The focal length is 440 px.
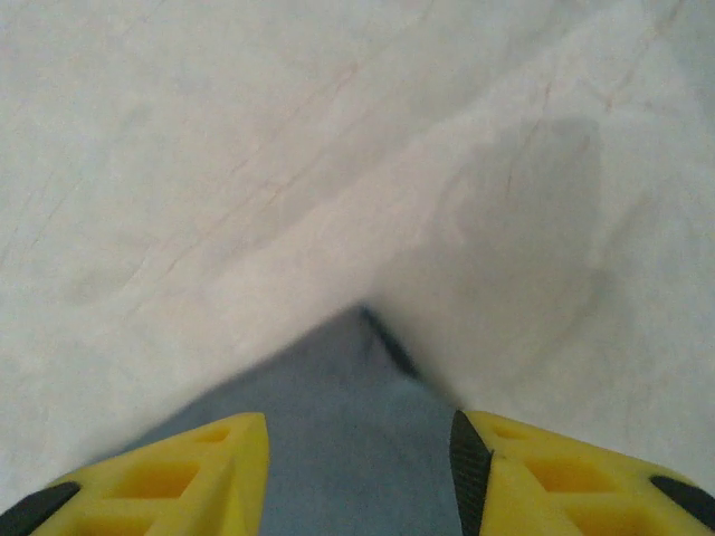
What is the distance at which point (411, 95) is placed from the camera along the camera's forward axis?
0.362ft

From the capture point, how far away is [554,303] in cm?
10.8

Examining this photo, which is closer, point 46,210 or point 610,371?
point 610,371

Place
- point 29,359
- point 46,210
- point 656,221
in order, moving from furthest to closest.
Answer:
point 29,359, point 46,210, point 656,221

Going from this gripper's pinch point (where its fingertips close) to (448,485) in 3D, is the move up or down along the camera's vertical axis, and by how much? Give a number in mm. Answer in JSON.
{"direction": "down", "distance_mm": 29}

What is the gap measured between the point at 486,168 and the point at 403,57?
0.113 ft

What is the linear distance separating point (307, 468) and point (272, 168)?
0.322ft

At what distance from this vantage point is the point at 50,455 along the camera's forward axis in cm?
19.6

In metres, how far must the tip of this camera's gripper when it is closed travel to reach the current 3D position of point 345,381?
0.041

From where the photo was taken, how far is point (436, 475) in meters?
0.130

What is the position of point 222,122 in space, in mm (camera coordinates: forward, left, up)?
(131, 39, 44)

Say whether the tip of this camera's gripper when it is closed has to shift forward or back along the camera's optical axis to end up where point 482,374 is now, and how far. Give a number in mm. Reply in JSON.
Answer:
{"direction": "forward", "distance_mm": 26}

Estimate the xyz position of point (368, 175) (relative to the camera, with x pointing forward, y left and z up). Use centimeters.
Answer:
(11.9, -0.4, 2.5)

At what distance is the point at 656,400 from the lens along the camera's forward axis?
0.105m

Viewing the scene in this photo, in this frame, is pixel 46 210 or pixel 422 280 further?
pixel 46 210

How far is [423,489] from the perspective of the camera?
13.2 centimetres

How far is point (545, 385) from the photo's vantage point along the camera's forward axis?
0.113 metres

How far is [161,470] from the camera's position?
70mm

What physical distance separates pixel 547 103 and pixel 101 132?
139 mm

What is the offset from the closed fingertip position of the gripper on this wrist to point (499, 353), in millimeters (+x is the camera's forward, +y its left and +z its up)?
(23, -38, 13)

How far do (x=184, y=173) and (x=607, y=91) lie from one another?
0.388 feet

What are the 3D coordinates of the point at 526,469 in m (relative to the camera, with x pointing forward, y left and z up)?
(0.067, -0.027, -0.031)

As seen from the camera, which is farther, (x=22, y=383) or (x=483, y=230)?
(x=22, y=383)

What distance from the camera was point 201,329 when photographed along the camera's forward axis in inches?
5.91

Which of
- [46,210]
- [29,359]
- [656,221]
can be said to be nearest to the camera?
[656,221]

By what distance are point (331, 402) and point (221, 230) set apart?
2.53 inches

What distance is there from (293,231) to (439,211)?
43 mm
